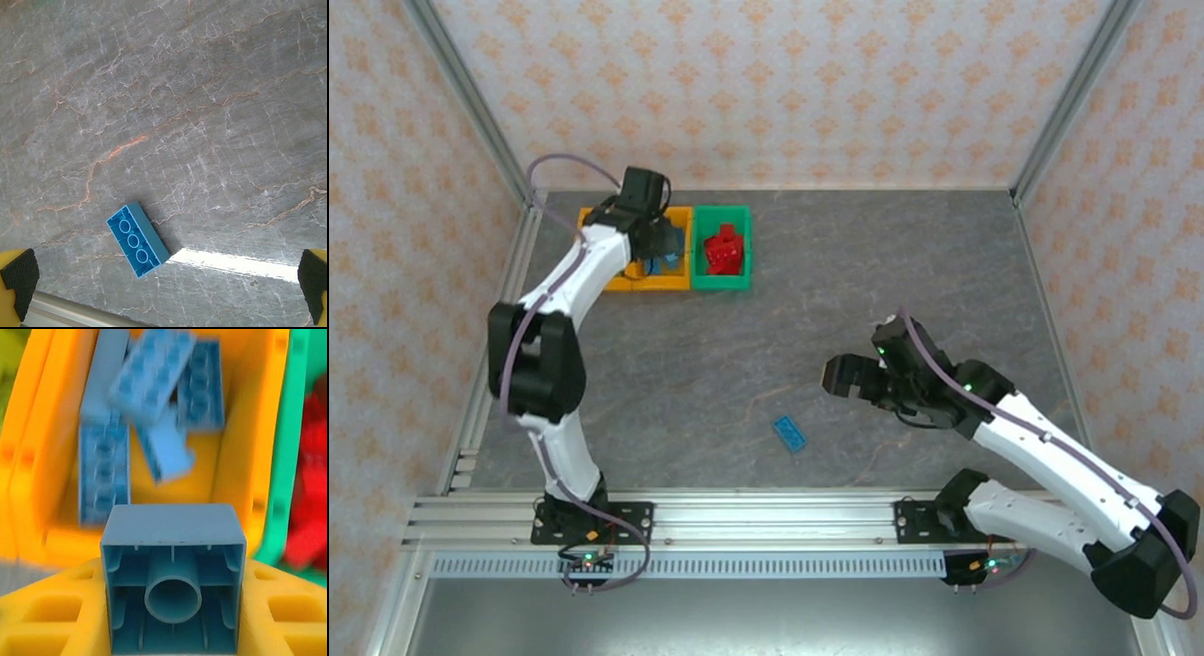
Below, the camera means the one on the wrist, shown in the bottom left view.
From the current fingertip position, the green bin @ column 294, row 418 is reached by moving 62mm right, 13mm up and 95mm forward.
